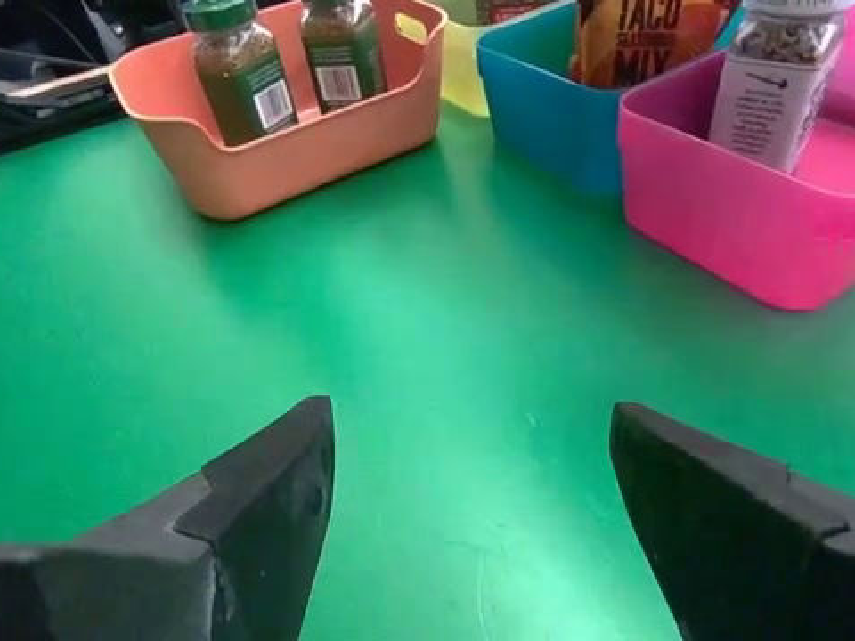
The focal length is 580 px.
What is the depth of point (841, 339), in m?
0.247
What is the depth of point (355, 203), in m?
0.371
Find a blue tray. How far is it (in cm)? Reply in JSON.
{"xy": [560, 89], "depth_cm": 31.6}
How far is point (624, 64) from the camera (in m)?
0.352
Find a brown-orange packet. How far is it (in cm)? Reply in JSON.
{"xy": [627, 36], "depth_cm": 34.1}
